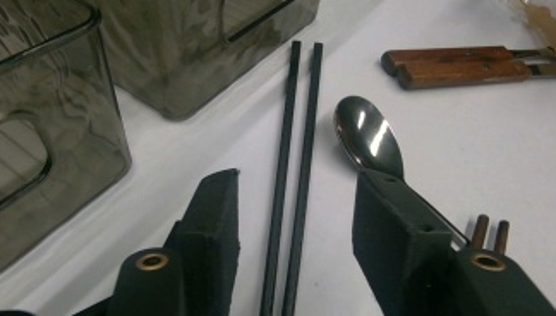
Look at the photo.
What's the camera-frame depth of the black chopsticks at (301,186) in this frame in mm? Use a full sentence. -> From the lens, the black chopsticks at (301,186) are about 180 millimeters away.
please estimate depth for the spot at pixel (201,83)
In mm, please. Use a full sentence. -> Relative to the camera, the spot at pixel (201,83) sits at a depth of 192 millimeters.
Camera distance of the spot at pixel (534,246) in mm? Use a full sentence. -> The distance from the camera to the spot at pixel (534,246) is 179 millimeters.
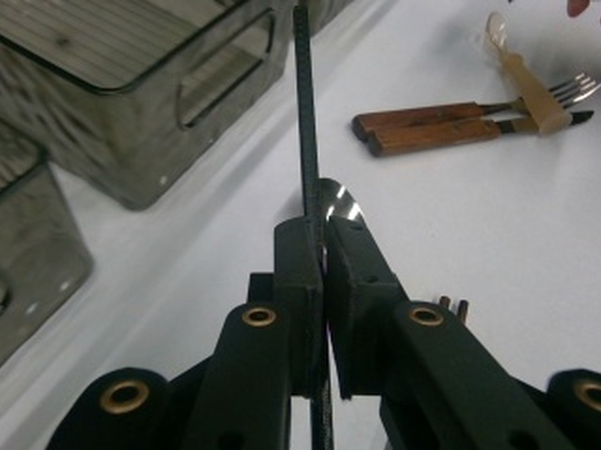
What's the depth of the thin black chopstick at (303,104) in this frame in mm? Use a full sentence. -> From the lens, the thin black chopstick at (303,104) is about 128 millimeters away.
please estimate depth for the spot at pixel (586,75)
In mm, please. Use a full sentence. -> Relative to the camera, the spot at pixel (586,75) sits at a depth of 324 millimeters.
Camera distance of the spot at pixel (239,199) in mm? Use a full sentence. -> The distance from the camera to the spot at pixel (239,199) is 220 millimeters.
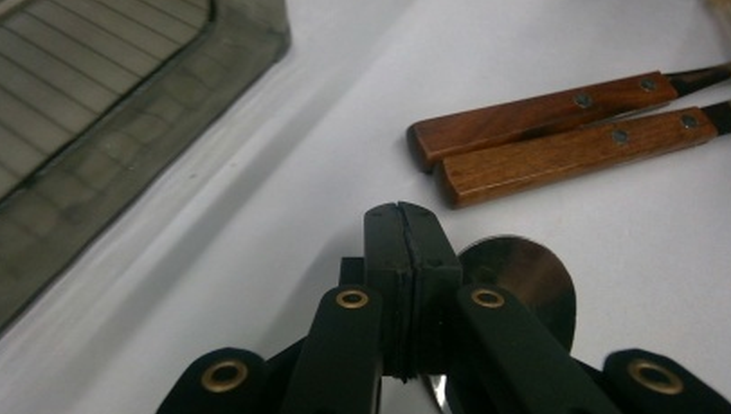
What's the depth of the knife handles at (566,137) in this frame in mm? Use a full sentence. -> From the lens, the knife handles at (566,137) are about 126 millimeters away.
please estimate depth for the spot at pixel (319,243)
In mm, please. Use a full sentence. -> Relative to the camera, the spot at pixel (319,243) sits at a depth of 119 millimeters.
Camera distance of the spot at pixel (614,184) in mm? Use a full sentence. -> The distance from the camera to the spot at pixel (614,184) is 132 millimeters.
